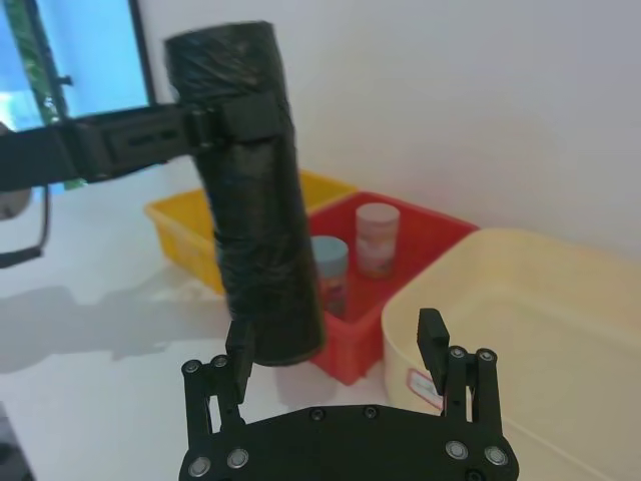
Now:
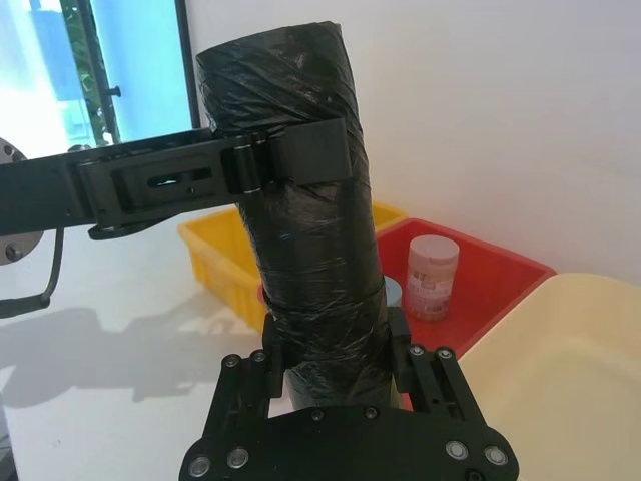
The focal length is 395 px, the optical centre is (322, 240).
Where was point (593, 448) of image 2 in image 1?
[504, 365]
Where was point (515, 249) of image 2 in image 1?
[450, 213]
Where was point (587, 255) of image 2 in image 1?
[507, 214]
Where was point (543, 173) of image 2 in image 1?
[469, 145]
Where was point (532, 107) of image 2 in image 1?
[456, 87]
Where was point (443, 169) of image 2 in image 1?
[386, 146]
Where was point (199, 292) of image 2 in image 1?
[168, 266]
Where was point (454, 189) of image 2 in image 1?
[396, 164]
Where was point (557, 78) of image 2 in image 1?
[475, 61]
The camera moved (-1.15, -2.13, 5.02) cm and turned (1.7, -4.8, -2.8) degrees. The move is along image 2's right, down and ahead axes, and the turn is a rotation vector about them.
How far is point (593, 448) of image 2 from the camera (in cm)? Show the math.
In image 1: (504, 365)
Lens distortion: small
With the camera's turn undone = (504, 365) rotated by (-1.7, 4.8, 2.8) degrees = (541, 394)
Shift in y = 394 − 448 = -54 px
Pixels from centre = 394 − 240 = 154 px
Depth = (focal length × move down − pixels from centre × move ahead) ÷ shift = (395 × (-2.13) − 154 × 5.02) ÷ (-54) = (-841.35 − 773.08) ÷ (-54) = -1614.43 ÷ (-54) = 29.9 cm
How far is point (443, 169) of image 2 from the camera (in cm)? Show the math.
In image 1: (386, 146)
Lens distortion: small
With the camera's turn undone = (386, 146) rotated by (-1.7, 4.8, 2.8) degrees = (424, 161)
Shift in x = 424 − 443 = -19 px
Pixels from centre = 424 − 322 = 102 px
Depth = (focal length × move right − pixels from centre × move ahead) ÷ shift = (395 × (-1.15) − 102 × 5.02) ÷ (-19) = (-454.25 − 512.04) ÷ (-19) = -966.29 ÷ (-19) = 50.9 cm
